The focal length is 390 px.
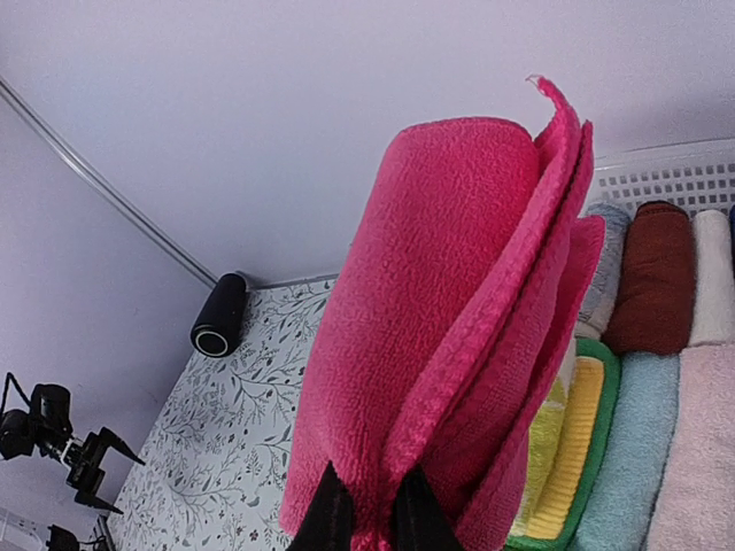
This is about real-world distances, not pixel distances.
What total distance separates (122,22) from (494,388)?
61.9cm

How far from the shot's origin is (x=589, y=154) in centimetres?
9.8

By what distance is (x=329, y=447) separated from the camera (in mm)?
80

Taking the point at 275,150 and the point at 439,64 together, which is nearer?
the point at 439,64

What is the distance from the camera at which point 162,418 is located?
32.02 inches

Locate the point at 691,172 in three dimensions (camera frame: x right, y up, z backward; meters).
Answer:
(0.272, 0.084, -0.244)

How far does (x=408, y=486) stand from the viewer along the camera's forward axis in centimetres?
6.9

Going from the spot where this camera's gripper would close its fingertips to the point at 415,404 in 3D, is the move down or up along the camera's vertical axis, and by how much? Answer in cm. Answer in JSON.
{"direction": "up", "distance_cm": 2.5}

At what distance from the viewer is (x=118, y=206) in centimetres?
86.5

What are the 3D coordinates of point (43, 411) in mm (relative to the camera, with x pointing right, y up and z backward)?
(-531, -226, -456)

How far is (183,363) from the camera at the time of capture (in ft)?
3.17

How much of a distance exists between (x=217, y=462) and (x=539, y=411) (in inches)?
21.85

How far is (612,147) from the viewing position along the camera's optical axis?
1.014ft

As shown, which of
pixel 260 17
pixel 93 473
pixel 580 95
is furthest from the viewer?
pixel 93 473

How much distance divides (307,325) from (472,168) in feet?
1.90

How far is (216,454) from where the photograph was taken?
0.58m

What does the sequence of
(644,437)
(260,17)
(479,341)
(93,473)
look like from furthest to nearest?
(93,473), (260,17), (644,437), (479,341)

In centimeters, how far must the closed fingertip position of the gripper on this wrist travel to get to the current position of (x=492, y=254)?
6.4

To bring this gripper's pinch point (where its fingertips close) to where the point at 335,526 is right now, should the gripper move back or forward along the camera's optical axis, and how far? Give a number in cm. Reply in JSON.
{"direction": "back", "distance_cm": 3.4}

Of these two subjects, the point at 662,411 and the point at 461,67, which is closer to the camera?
the point at 662,411

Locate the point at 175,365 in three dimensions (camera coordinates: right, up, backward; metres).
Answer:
(-0.524, -0.250, -0.950)

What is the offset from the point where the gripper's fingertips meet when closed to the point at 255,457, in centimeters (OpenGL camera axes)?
(-16.8, -21.9, -42.2)

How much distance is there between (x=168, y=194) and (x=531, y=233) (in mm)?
827

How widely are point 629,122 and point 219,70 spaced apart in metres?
0.46

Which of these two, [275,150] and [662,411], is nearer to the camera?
[662,411]

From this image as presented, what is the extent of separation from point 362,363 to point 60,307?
1.00 metres

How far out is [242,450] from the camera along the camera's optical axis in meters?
0.54
